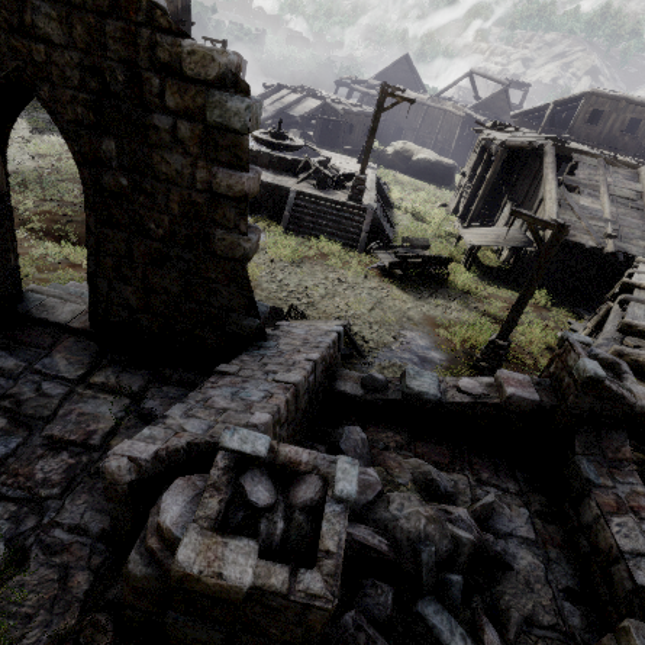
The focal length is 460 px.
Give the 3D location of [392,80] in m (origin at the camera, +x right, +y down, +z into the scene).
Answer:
(7.82, -27.68, 56.54)

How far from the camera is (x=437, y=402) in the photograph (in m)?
8.36

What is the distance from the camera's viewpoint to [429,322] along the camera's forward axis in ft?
55.6

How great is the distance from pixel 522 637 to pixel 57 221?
18587 millimetres

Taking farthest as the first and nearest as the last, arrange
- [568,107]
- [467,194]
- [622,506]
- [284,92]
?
[284,92] > [568,107] > [467,194] > [622,506]

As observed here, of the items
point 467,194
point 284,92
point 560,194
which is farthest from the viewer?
point 284,92

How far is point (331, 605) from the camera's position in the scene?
346cm

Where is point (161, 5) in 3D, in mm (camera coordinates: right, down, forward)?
(-2149, -4169, 6391)

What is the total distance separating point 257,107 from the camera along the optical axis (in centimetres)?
687

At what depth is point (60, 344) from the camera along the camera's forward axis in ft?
26.8

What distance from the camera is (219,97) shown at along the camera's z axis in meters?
6.48

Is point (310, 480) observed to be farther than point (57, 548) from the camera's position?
No

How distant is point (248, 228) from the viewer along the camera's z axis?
7.79m

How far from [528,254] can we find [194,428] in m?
20.7

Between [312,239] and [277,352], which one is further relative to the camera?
[312,239]

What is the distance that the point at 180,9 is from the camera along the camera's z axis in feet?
108

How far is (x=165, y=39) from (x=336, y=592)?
6.79m

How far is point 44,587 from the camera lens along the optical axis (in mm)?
4589

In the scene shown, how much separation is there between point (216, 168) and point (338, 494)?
5.03 metres

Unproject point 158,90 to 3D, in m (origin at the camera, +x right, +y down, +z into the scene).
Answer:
(-2.28, -3.17, 6.56)

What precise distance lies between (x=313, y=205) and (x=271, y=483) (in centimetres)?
1924

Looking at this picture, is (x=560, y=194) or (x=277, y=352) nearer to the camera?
(x=277, y=352)

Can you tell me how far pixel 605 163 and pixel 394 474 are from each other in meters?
23.8
